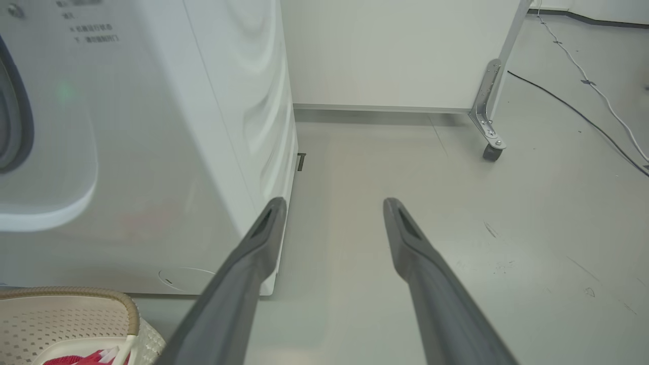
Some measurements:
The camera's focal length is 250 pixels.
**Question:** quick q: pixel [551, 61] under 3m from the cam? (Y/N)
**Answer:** Y

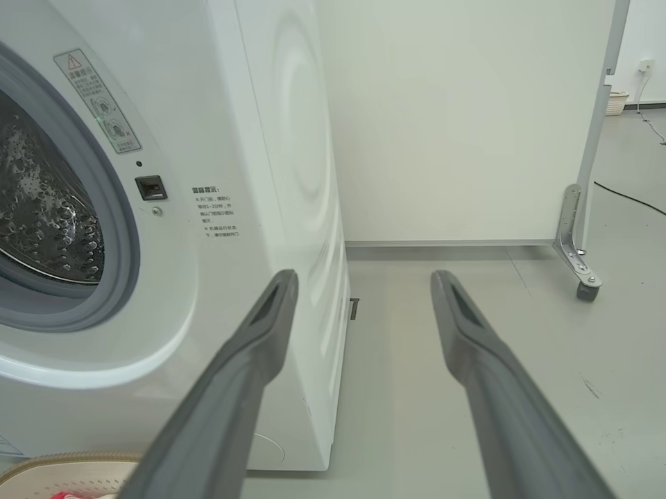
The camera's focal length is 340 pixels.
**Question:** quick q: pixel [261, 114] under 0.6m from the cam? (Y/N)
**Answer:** Y

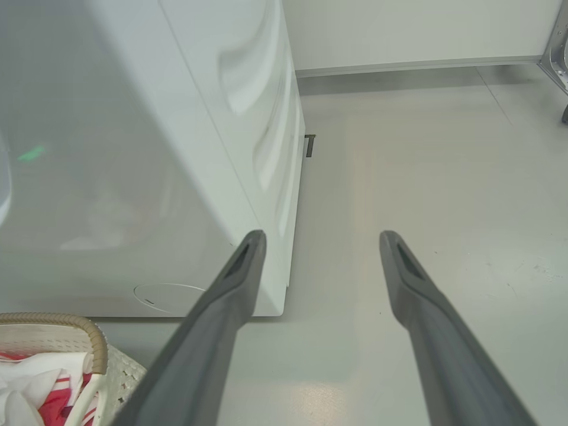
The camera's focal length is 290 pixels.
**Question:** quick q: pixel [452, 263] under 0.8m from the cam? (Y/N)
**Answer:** Y

